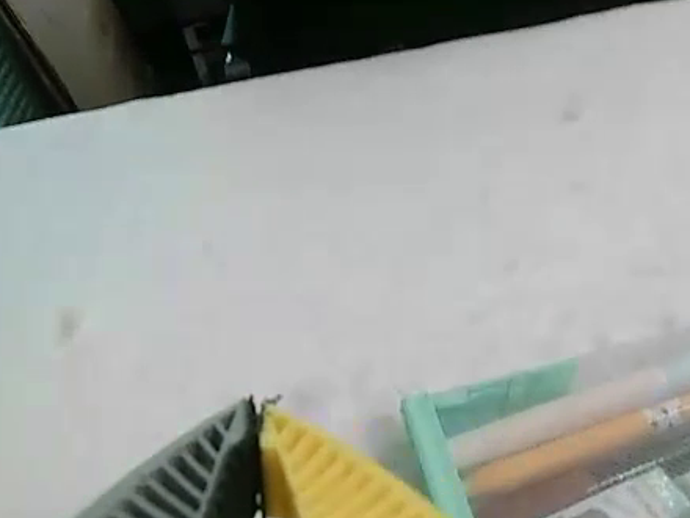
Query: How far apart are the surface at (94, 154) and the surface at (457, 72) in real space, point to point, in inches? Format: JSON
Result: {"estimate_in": 9.1}
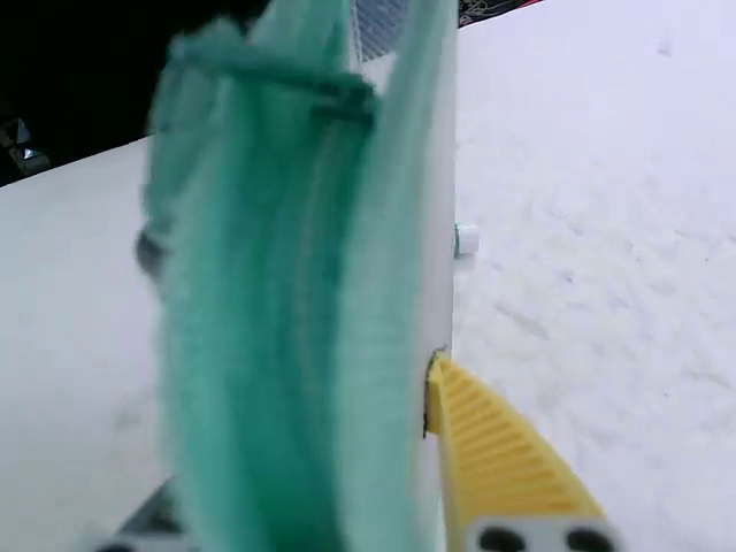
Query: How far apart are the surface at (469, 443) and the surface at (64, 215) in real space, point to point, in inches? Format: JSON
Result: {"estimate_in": 15.1}
